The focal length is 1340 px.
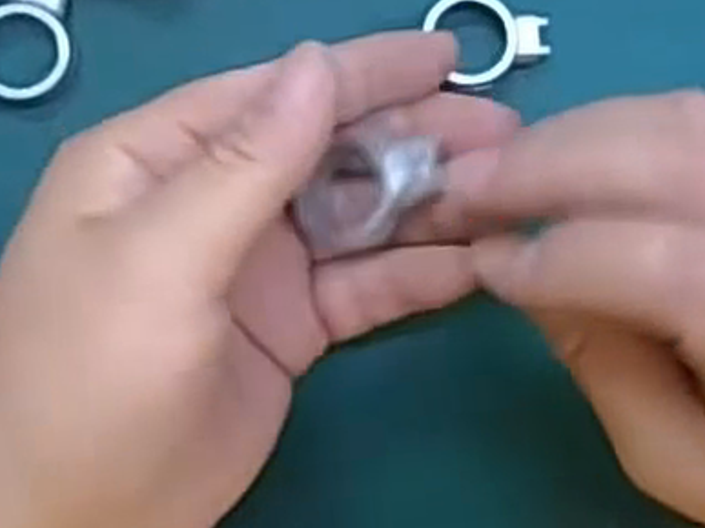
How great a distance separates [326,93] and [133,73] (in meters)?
0.111

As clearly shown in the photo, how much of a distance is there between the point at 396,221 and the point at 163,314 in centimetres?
5.9

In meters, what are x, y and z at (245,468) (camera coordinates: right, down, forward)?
(-0.023, 0.044, 0.297)

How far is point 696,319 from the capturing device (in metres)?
0.221

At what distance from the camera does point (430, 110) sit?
295 millimetres

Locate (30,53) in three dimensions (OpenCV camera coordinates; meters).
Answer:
(-0.084, -0.055, 0.356)

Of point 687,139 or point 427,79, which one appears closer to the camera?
point 687,139

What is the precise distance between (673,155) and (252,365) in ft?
0.361

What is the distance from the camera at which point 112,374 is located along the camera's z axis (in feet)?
0.833

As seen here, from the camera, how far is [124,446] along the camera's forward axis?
0.262 m

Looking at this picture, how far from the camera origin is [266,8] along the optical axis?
1.176ft

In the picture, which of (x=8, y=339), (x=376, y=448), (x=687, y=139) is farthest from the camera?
(x=376, y=448)

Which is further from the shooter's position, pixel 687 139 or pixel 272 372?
pixel 272 372

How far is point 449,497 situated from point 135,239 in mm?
141

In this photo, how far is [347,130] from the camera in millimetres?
292

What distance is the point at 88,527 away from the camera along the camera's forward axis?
27.0 cm

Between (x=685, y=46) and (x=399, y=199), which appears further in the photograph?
(x=685, y=46)

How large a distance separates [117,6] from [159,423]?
0.462 ft

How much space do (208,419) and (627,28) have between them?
167 mm

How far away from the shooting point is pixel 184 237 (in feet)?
0.839

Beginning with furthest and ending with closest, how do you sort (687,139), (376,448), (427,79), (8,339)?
(376,448) → (427,79) → (8,339) → (687,139)

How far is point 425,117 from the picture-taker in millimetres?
295

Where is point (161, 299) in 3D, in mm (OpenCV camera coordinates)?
(-36, 6, 255)
